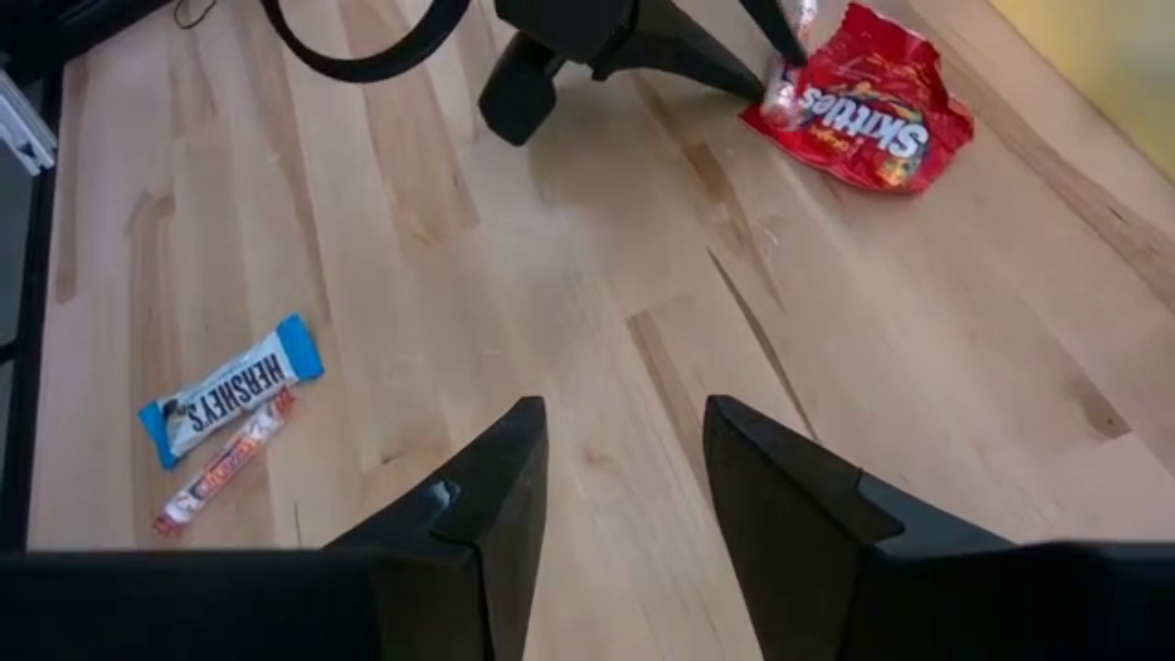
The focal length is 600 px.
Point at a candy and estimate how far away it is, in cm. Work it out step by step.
Location: (180, 419)
Endpoints: (153, 440), (312, 341)
Span in the image = sqrt((312 - 153)^2 + (440 - 341)^2) = 187 px
Actual span ≈ 9.2 cm
Depth = focal length * actual span / span in the image = 600 * 9.2 / 187 = 29.5 cm
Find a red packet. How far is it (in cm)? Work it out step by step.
Location: (884, 131)
Endpoints: (817, 167), (934, 50)
Span in the image = sqrt((934 - 817)^2 + (167 - 50)^2) = 165 px
Actual span ≈ 6.7 cm
Depth = focal length * actual span / span in the image = 600 * 6.7 / 165 = 24.4 cm
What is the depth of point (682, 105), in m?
0.281
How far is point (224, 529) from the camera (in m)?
0.266
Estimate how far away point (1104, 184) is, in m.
0.214
